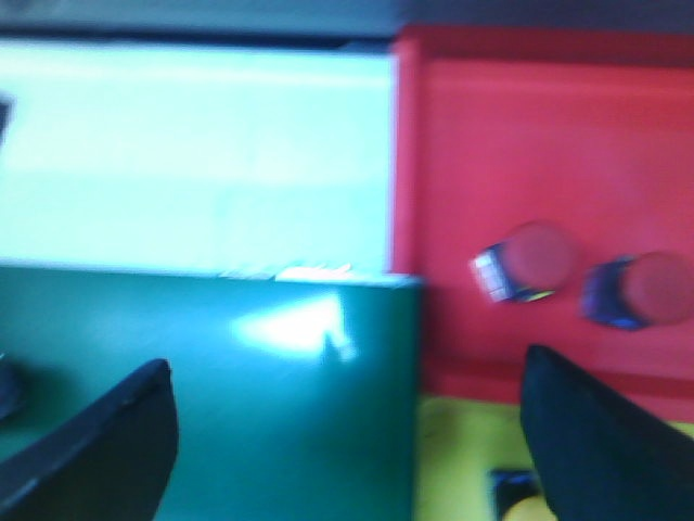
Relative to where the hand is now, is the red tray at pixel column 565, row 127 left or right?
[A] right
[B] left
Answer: A
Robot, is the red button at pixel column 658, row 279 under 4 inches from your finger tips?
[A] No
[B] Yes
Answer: A
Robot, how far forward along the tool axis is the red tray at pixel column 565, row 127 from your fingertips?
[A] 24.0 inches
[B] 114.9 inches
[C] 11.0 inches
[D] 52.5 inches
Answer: C
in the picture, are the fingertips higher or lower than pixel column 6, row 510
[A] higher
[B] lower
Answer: A
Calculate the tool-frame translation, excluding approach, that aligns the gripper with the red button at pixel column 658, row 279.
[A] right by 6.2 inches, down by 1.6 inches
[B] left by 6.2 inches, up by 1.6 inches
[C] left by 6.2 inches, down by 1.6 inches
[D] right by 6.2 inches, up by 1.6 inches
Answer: A
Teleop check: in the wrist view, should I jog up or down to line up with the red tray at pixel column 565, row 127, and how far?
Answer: Up by 0.7 inches
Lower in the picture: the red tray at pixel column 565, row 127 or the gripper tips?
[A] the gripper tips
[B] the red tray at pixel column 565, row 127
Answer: A
